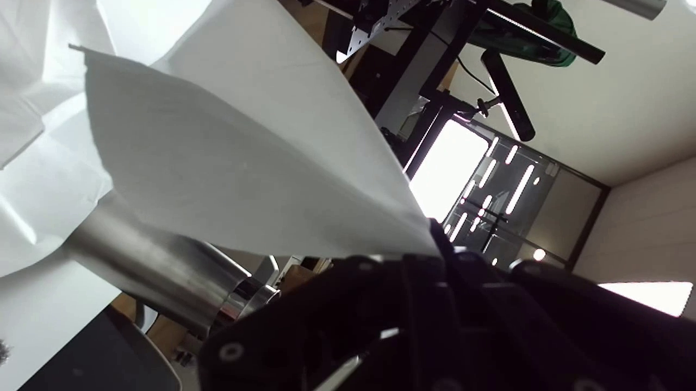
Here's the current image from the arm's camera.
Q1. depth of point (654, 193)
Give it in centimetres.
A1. around 355.8 centimetres

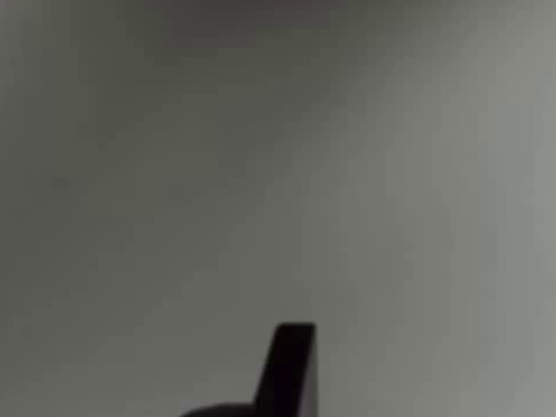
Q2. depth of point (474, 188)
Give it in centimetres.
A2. around 61.5 centimetres

